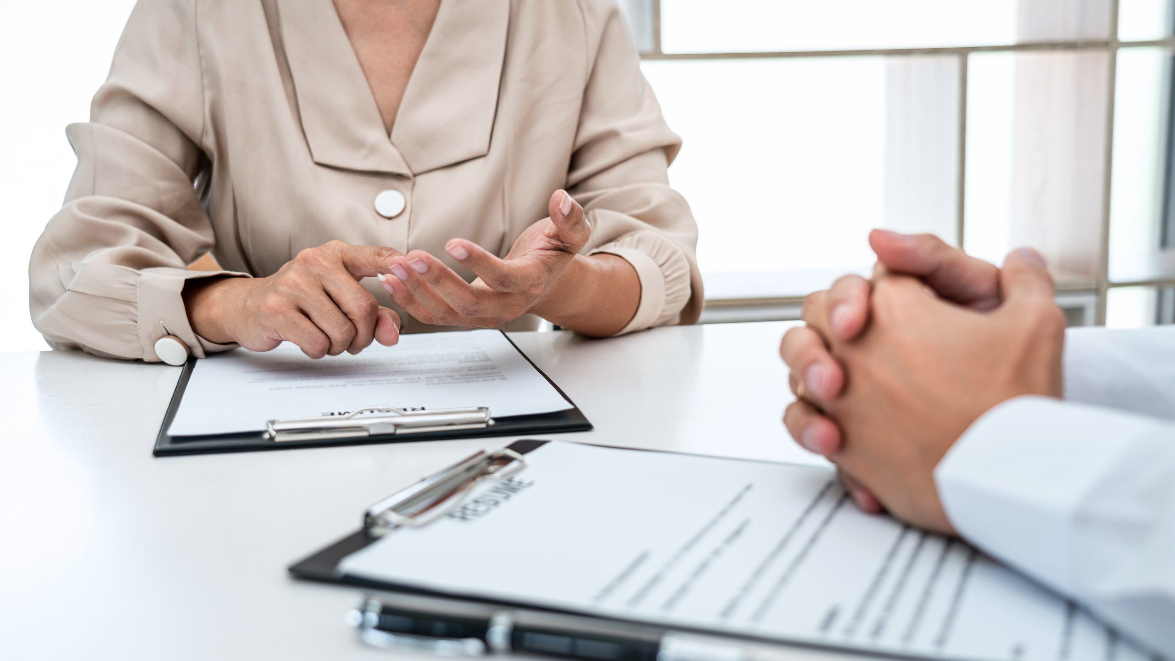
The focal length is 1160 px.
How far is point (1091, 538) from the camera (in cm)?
38.9
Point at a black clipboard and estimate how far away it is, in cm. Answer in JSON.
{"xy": [430, 435], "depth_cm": 59.5}
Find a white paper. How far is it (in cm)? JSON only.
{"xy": [362, 383], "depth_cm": 70.5}
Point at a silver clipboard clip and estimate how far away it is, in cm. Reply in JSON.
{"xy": [378, 422], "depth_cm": 59.2}
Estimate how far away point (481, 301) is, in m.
0.728
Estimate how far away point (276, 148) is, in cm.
96.3
